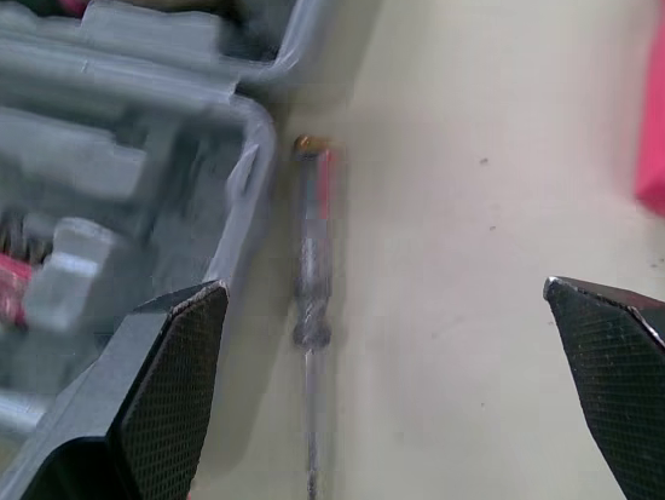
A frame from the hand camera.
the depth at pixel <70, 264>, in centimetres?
14.0
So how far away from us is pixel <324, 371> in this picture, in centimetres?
16.1
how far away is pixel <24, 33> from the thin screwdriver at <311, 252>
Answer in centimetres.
11.6
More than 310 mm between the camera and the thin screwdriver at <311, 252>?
no
